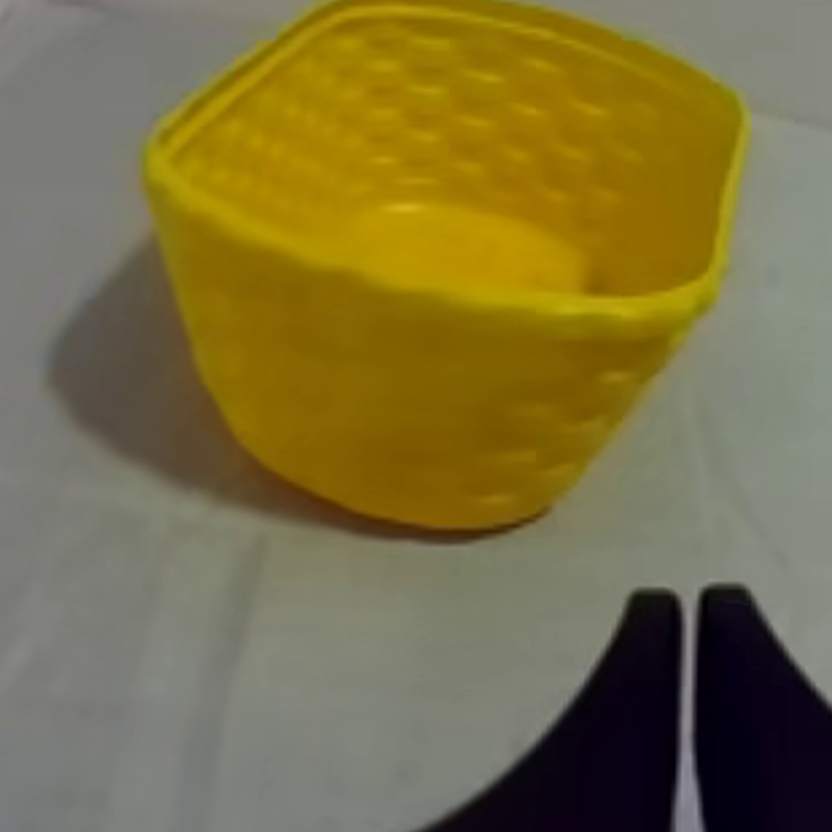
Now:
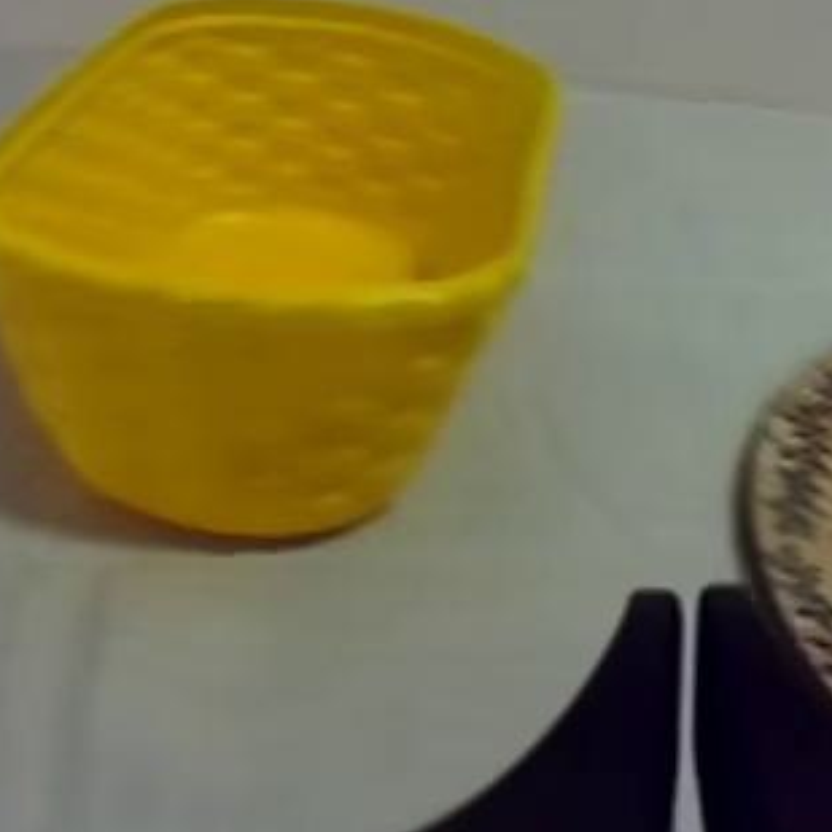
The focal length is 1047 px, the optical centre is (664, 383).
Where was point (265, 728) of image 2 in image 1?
[400, 717]
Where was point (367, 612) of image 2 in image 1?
[515, 615]
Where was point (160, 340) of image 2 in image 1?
[347, 323]
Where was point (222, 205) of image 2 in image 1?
[400, 195]
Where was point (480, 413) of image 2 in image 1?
[643, 430]
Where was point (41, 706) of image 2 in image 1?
[174, 668]
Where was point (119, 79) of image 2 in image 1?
[313, 58]
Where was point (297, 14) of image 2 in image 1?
[495, 15]
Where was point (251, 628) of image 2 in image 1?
[397, 617]
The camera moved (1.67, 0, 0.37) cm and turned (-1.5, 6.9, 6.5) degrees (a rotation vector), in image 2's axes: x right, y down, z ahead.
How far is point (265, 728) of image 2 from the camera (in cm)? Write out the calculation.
In image 1: (400, 717)
Lens distortion: too large to triangulate
Estimated depth ≈ 28.7 cm
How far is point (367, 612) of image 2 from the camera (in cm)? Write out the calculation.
In image 1: (515, 615)
Lens distortion: too large to triangulate
Estimated depth ≈ 33.1 cm
